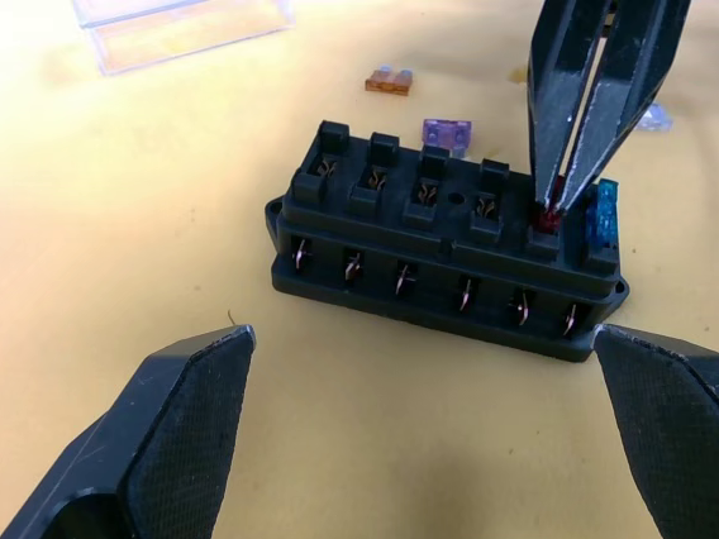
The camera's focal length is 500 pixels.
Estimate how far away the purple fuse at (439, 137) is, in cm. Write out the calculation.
Real size ≈ 1.8 cm
Opposite edges: (421, 136), (469, 139)
Size in the image = sqrt((469 - 421)^2 + (139 - 136)^2) = 48 px
Depth = focal length * real size / size in the image = 500 * 1.8 / 48 = 18.8 cm
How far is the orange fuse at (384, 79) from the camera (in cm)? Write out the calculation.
Real size ≈ 1.9 cm
Opposite edges: (368, 78), (412, 83)
Size in the image = sqrt((412 - 368)^2 + (83 - 78)^2) = 44 px
Depth = focal length * real size / size in the image = 500 * 1.9 / 44 = 21.6 cm
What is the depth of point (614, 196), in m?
0.14
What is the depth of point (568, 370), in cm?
13.9
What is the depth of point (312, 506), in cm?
11.3
